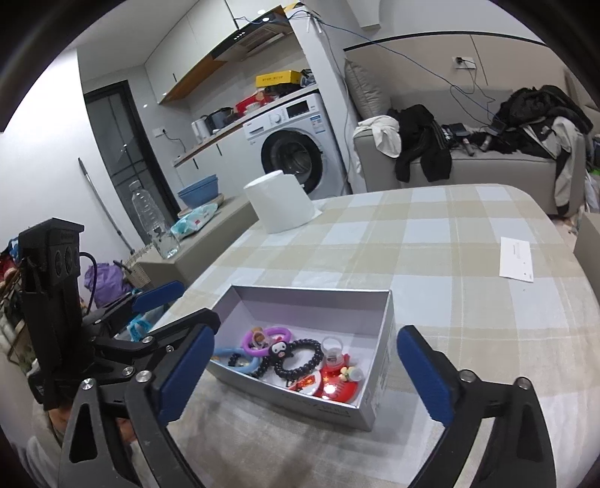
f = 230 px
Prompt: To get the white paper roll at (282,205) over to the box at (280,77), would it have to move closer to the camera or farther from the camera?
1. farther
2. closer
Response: 1. farther

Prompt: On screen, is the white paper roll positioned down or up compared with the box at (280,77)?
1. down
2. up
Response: 1. down

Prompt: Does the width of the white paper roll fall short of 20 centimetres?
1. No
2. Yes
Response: 2. Yes

